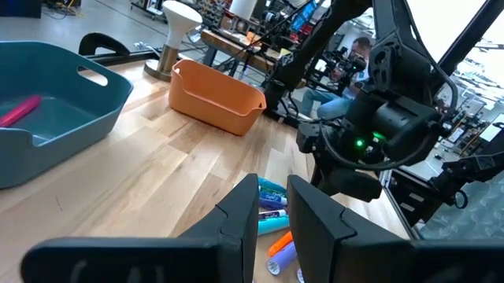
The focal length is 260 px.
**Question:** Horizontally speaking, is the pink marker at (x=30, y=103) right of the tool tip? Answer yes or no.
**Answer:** No

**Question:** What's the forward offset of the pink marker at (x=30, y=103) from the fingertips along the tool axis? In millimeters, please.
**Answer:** About 237 mm

